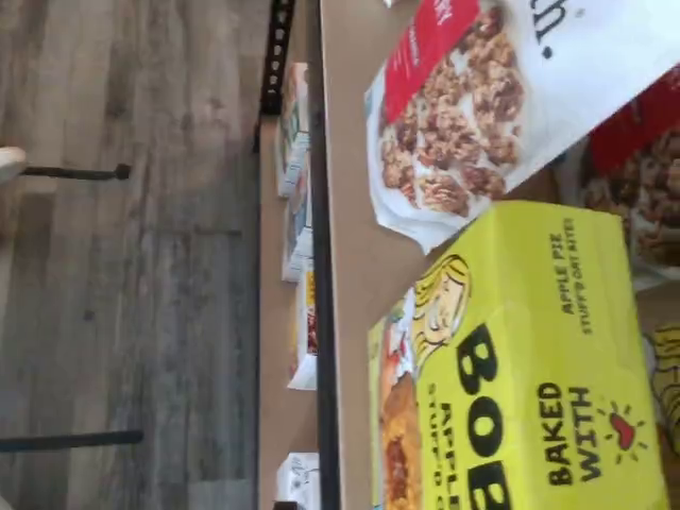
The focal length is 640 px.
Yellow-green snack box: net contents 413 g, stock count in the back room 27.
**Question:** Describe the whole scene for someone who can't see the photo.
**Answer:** The view looks down along a shelving unit with tan boards and a dark edge, turned sideways in the frame. Packaged foods, including a yellow-green box and a white and red bag picturing granola, sit on the nearer shelf, with more packages on a shelf below. A grey wood-look floor fills much of the left side.

**Question:** Depth estimate for the tan board at (351, 211), please. (in inches) Number only.
**Answer:** 15

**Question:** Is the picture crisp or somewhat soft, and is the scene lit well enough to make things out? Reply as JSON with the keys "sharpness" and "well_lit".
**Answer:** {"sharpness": "somewhat soft", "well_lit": true}

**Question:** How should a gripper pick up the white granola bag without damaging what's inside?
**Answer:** Gently, without crushing it

**Question:** How much more distant than the point at (352, 123) is the point at (176, 394), in inches? Number only.
**Answer:** 24

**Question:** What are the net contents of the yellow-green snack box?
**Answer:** 413 g

